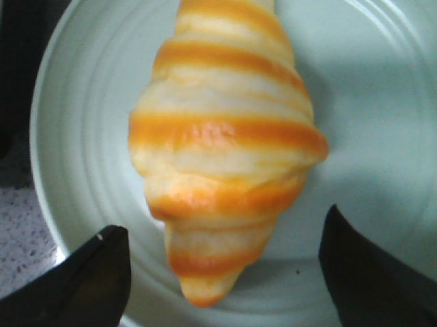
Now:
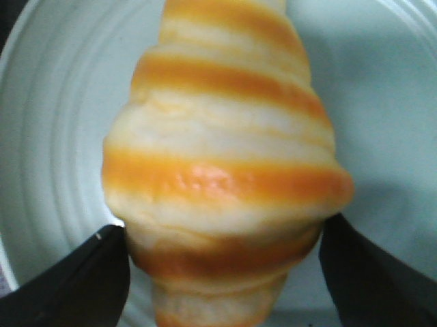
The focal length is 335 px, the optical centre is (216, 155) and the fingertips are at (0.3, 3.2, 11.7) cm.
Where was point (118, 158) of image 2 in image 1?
[145, 120]
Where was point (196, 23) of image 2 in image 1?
[206, 17]
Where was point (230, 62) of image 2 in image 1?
[233, 44]
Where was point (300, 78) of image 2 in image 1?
[286, 61]
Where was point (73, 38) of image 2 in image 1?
[102, 34]
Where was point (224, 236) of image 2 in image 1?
[228, 176]
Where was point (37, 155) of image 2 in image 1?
[71, 131]
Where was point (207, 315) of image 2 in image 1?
[212, 246]
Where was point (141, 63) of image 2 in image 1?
[161, 50]
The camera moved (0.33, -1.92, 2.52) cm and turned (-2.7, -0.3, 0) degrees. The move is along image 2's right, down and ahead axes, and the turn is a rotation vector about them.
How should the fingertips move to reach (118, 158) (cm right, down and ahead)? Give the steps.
Match in image 1: (145, 120)
Lens distortion: small
Without the rotation = (145, 120) rotated by (2.7, 0.3, 0) degrees = (146, 104)
Disparity in y = 104 − 158 = -54 px
Pixels from centre = 104 − 155 = -51 px
Depth = (focal length × move down − pixels from centre × move ahead) / disparity = (335 × (-1.92) − (-51) × 2.52) / (-54) = (-643.2 − (-128.52)) / (-54) = -514.68 / (-54) = 9.5 cm
Right of the camera = (x − centre x) × depth / focal length = (118 − 216) × 9.5 / 335 = -2.8 cm
Down from the camera = (y − centre y) × depth / focal length = (158 − 155) × 9.5 / 335 = 0.1 cm
From the fingertips = (right, down, depth) − fingertips = (-2.8, 0.1, 9.5) − (0.3, 3.2, 11.7) = (-3.1, -3.1, -2.2) cm
If I closed now, would that point be between the fingertips? no
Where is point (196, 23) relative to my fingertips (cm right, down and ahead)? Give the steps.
Match in image 1: (206, 17)
Lens distortion: small
Without the rotation = (206, 17) rotated by (2.7, 0.3, 0) degrees = (208, -2)
Disparity in y = -2 − 23 = -25 px
Pixels from centre = -2 − 155 = -157 px
Depth = (focal length × move down − pixels from centre × move ahead) / disparity = (335 × (-1.92) − (-157) × 2.52) / (-25) = (-643.2 − (-395.64)) / (-25) = -247.56 / (-25) = 9.9 cm
Right of the camera = (x − centre x) × depth / focal length = (196 − 216) × 9.9 / 335 = -0.6 cm
Down from the camera = (y − centre y) × depth / focal length = (23 − 155) × 9.9 / 335 = -3.9 cm
From the fingertips = (right, down, depth) − fingertips = (-0.6, -3.9, 9.9) − (0.3, 3.2, 11.7) = (-0.9, -7.1, -1.8) cm
If I closed now, would that point be between the fingertips? no
